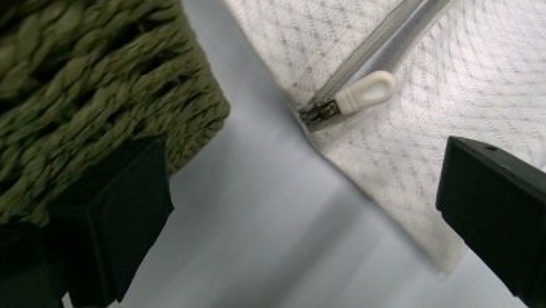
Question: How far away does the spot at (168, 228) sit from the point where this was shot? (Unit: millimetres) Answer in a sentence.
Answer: The distance from the camera to the spot at (168, 228) is 124 millimetres.

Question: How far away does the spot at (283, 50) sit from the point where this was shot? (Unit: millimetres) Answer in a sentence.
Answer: The distance from the camera to the spot at (283, 50) is 120 millimetres.

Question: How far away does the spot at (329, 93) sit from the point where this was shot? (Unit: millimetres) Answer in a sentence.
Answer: The distance from the camera to the spot at (329, 93) is 121 millimetres.

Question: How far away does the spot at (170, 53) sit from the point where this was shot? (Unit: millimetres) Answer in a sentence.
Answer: The distance from the camera to the spot at (170, 53) is 74 millimetres.

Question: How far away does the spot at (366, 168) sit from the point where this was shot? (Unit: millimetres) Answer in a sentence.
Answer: The distance from the camera to the spot at (366, 168) is 127 millimetres.

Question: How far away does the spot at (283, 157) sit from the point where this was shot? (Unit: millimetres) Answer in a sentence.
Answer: The distance from the camera to the spot at (283, 157) is 129 millimetres.

